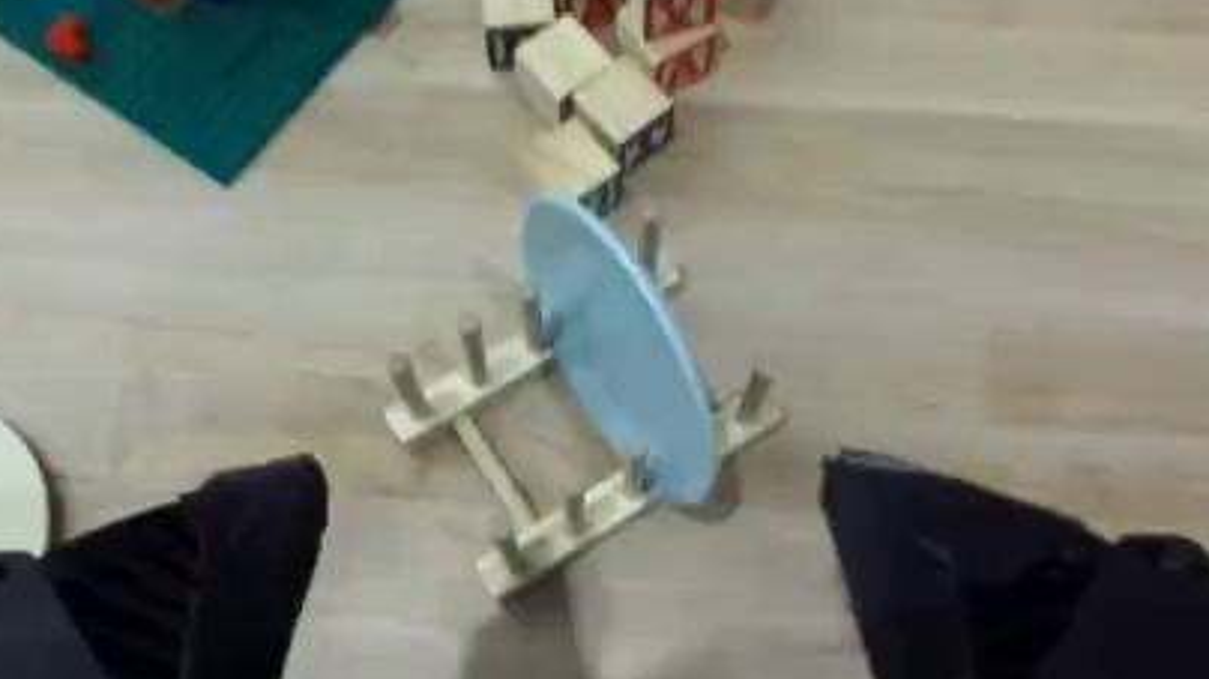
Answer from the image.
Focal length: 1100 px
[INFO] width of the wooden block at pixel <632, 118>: 0.03 m
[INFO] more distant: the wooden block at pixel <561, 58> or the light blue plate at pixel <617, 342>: The wooden block
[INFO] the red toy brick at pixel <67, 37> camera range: 0.47 m
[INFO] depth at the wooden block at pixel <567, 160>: 0.43 m
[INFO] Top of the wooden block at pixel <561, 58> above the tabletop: 0.03 m
